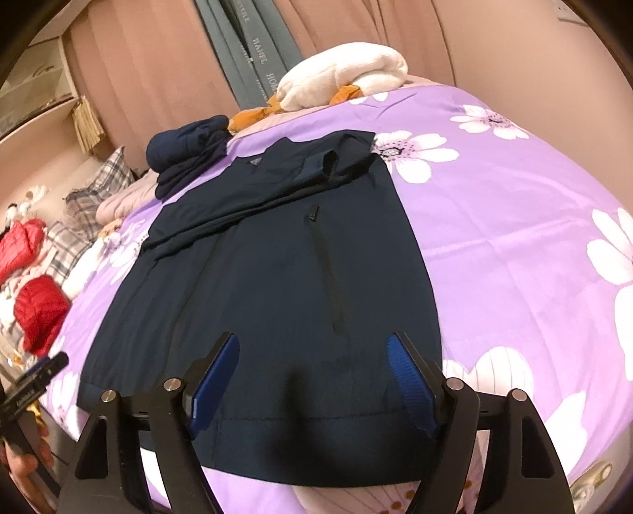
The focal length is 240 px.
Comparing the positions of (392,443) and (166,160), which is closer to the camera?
(392,443)

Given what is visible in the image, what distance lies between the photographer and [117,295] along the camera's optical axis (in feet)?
1.151

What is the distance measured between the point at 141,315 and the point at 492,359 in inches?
15.33

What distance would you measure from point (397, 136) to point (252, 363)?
481 mm

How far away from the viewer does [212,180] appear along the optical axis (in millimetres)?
582

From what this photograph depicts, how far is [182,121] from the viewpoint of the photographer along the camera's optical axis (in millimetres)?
1140

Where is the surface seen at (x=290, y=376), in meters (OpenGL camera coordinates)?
(-0.017, -0.073, -0.157)

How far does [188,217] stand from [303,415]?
39.9 cm

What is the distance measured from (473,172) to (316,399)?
1.073 ft

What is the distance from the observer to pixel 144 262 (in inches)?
15.59

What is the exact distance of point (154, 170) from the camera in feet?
2.324

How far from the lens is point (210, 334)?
20.6 cm

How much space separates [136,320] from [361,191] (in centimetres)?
35.4

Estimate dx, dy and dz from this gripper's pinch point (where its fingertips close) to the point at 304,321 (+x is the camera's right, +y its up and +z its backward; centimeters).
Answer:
(-0.9, -0.2, -5.7)

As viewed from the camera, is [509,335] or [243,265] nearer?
[509,335]

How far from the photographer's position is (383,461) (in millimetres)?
100

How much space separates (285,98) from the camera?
2.265 feet

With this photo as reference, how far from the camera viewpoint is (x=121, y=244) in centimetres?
60.1

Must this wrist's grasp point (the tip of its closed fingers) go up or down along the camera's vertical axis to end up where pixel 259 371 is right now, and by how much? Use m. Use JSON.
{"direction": "down", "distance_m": 0.038}

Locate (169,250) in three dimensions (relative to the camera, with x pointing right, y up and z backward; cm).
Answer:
(-25.5, 3.5, -37.2)

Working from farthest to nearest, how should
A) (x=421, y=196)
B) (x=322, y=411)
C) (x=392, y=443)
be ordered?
(x=421, y=196) → (x=322, y=411) → (x=392, y=443)

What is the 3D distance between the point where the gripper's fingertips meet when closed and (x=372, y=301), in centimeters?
6.5

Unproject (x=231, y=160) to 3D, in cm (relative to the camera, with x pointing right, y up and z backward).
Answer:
(-25.8, 33.9, -66.2)

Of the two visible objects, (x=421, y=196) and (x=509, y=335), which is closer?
(x=509, y=335)

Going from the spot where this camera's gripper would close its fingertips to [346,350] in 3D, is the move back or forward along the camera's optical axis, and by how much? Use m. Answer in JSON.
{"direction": "forward", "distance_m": 0.028}

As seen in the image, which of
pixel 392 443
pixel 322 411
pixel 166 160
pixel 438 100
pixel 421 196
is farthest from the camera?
pixel 166 160

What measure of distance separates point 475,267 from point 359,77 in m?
0.730
